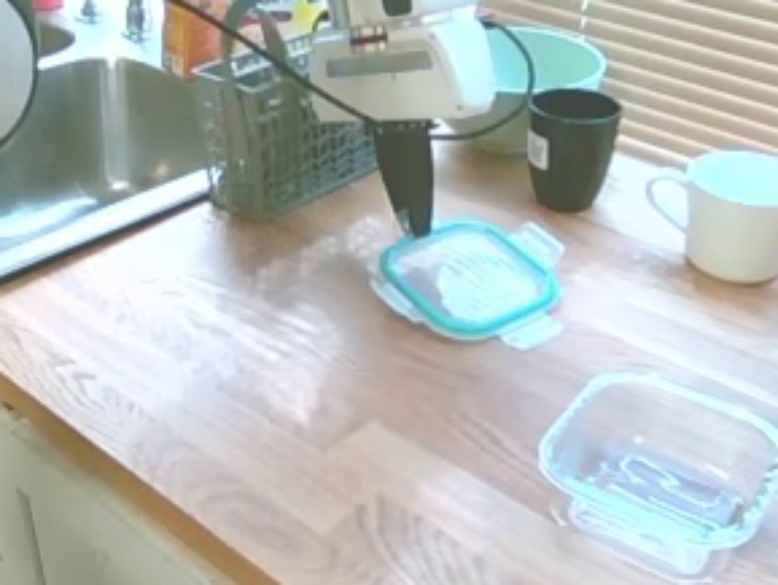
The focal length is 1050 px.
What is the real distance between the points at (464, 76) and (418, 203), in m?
0.135
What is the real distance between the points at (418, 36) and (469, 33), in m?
0.039
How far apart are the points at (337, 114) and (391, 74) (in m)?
0.090
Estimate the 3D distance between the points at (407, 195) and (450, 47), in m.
0.148
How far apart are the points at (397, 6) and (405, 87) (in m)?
0.068
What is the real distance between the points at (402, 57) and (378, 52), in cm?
3.1
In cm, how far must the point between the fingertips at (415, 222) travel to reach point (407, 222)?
1.1
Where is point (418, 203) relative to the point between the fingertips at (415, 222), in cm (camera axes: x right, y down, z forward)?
0.1, -1.5, -1.6
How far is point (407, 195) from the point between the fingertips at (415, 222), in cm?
3.0
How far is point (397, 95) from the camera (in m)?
0.843
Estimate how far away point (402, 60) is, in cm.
83.1
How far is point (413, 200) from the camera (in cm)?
87.6
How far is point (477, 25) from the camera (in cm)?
79.6
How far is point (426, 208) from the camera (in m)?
0.887
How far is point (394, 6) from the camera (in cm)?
79.5
